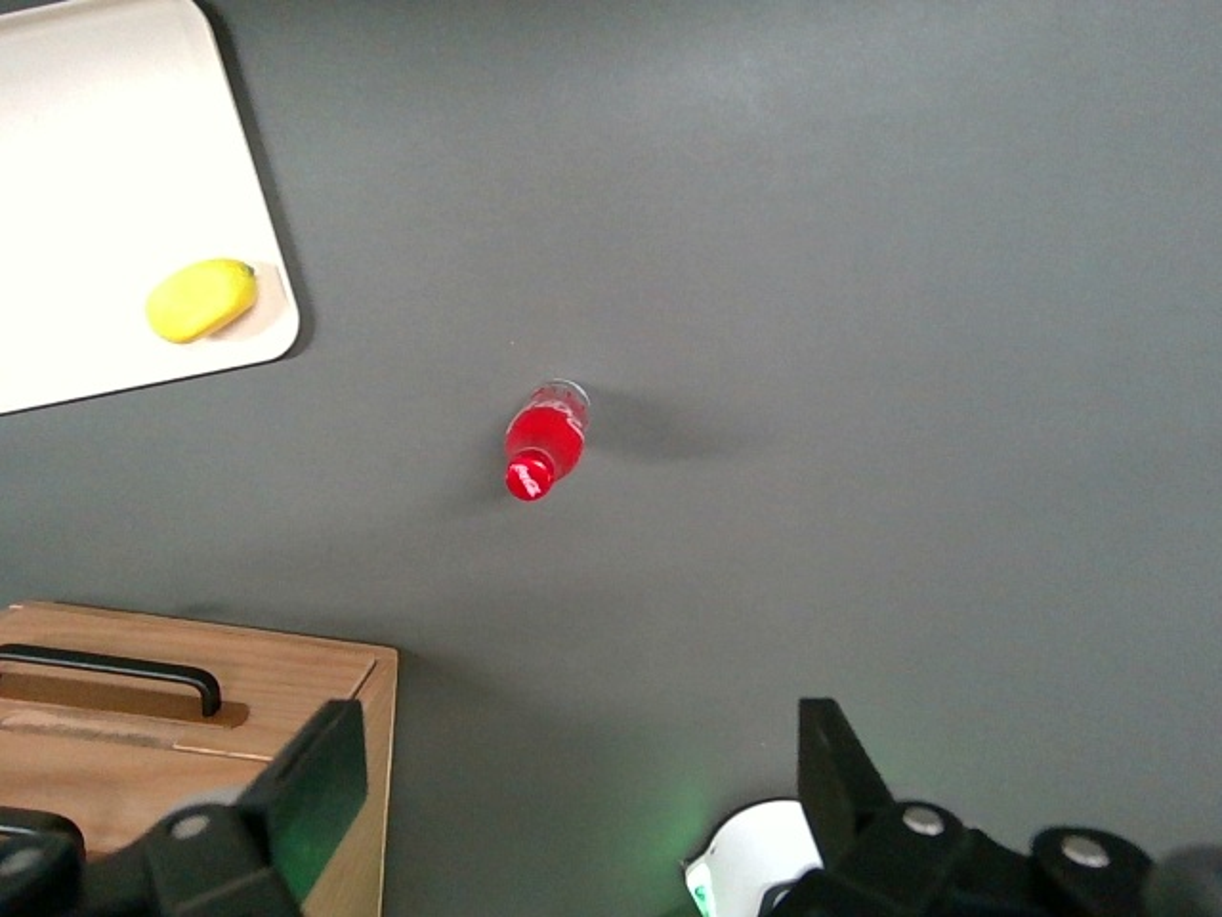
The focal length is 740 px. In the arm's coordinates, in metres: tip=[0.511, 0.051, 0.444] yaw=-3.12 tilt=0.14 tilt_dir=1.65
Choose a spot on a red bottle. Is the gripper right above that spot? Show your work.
Red bottle: pixel (545, 438)
Where the gripper would land: (604, 375)
Offset right in the image ~ -0.036 m
Offset up in the image ~ -0.017 m
Image right, in the arm's axes = (cos(yaw), sin(yaw)) = (cos(-3.12), sin(-3.12)) = (-1.000, -0.022)
Image up, in the arm's axes = (-sin(yaw), cos(yaw)) = (0.022, -1.000)
Move = offset right * image right + offset up * image up = -0.036 * (-1.000, -0.022) + (-0.017) * (0.022, -1.000) = (0.036, 0.018) m
Goal = tip + move = (0.511, 0.051) + (0.036, 0.018) = (0.547, 0.069) m
Distance to move = sqrt(0.036**2 + 0.018**2) = 0.040 m
Lined up (within 0.02 m)? 0.040 >= 0.02, so no
